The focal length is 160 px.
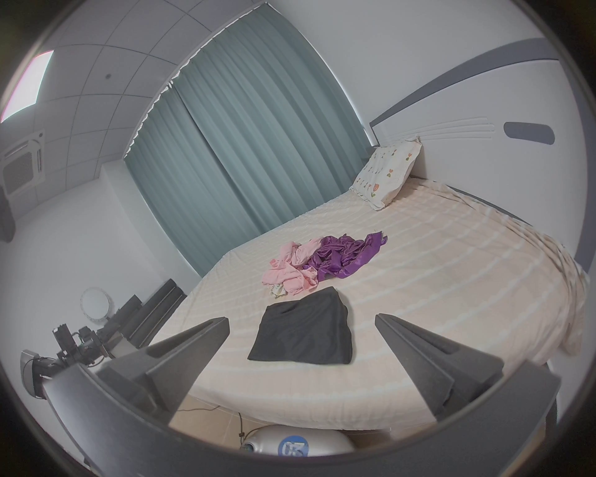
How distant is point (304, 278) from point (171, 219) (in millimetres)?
2756

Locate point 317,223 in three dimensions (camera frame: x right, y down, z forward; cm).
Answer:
(13.8, -10.6, 110.2)

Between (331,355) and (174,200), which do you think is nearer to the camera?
(331,355)

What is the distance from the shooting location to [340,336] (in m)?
0.322

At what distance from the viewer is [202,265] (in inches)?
103.24

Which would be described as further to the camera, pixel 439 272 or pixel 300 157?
pixel 300 157

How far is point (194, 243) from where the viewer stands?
240.8 centimetres

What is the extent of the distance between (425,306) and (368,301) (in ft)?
0.475

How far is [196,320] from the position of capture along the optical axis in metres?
0.797

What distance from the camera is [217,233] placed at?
7.307ft

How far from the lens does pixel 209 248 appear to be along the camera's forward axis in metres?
2.405

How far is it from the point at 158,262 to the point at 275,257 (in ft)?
7.978

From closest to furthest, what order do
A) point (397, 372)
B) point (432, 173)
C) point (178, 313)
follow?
1. point (397, 372)
2. point (432, 173)
3. point (178, 313)

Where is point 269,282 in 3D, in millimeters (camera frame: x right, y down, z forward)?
(-119, 183, 665)

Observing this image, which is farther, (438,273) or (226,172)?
(226,172)

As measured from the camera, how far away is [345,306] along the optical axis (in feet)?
1.378

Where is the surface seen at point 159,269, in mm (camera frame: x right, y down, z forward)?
(-2343, 506, 2187)

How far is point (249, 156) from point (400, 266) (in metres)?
1.822

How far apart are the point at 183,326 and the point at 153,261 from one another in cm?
217.9

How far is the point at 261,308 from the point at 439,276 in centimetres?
61.4

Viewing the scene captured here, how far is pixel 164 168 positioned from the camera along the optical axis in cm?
184.5

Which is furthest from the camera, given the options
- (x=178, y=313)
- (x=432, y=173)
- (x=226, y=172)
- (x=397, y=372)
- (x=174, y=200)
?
(x=174, y=200)

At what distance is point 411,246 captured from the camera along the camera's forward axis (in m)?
0.457
